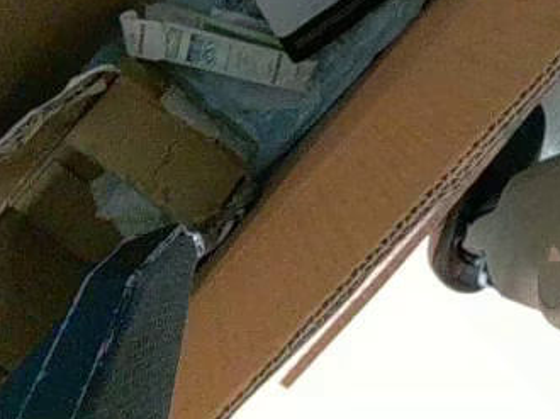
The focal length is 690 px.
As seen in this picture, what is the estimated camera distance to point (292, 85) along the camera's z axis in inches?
21.55

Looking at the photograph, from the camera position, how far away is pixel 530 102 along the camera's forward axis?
18.9 centimetres

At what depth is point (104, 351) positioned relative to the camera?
7.7cm

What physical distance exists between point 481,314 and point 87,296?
61.3cm

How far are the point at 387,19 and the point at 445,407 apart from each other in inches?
14.88

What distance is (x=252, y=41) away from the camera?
1.750 ft

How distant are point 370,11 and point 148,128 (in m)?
0.200

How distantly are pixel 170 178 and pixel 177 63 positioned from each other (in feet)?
0.413

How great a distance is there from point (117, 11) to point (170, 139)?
0.105m

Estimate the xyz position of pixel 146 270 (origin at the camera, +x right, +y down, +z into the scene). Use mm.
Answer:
(-16, 8, 89)

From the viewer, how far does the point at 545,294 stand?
0.300 meters

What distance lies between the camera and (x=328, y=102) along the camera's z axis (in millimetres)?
558

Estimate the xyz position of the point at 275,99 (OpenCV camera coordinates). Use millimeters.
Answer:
(-3, -90, 562)

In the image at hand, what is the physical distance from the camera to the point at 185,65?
1.812 ft

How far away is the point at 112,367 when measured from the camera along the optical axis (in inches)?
3.00

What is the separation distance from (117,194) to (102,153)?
0.372ft

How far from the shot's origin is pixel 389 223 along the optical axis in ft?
0.672

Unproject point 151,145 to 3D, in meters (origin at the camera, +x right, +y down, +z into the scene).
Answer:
(-0.084, -0.043, 0.469)
